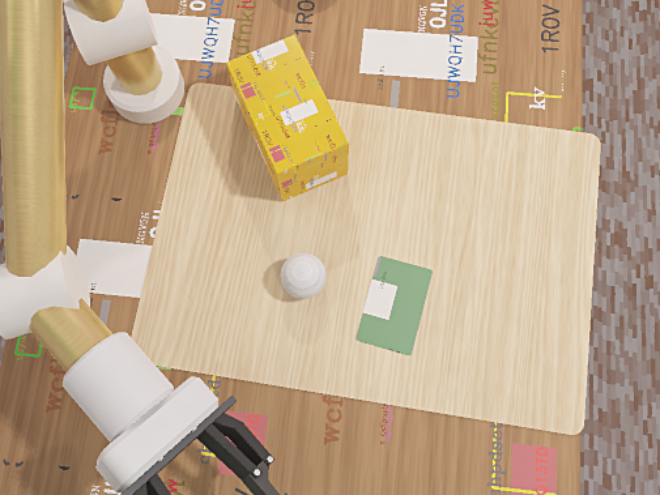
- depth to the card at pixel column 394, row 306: 69.4 centimetres
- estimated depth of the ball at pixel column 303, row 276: 66.0 centimetres
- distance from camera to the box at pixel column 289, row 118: 66.3 centimetres
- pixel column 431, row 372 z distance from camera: 67.8 centimetres
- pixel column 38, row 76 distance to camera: 51.5 centimetres
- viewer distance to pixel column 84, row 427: 66.8 centimetres
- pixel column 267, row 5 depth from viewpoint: 78.6 centimetres
